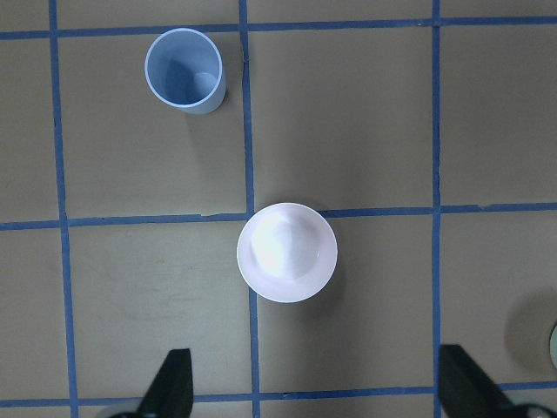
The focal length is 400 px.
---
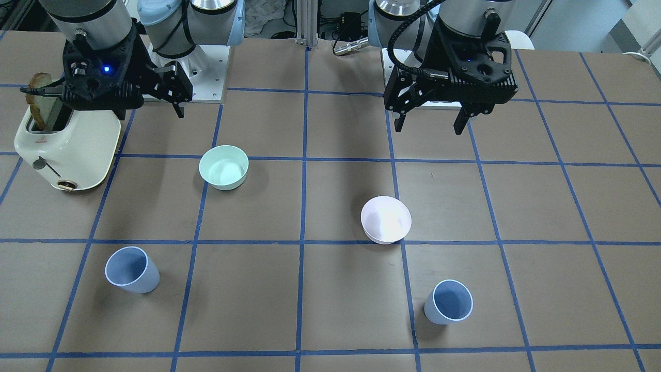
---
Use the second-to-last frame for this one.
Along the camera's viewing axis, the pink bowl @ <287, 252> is 52cm out.
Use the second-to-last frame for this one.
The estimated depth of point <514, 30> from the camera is 51cm.
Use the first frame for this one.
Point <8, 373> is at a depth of 53cm.
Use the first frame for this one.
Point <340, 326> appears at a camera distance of 53cm.
